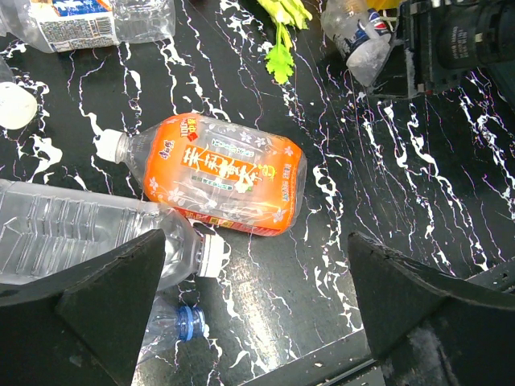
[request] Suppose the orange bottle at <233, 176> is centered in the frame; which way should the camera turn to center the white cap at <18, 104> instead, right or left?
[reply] left
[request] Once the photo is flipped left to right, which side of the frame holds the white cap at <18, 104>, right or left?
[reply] right
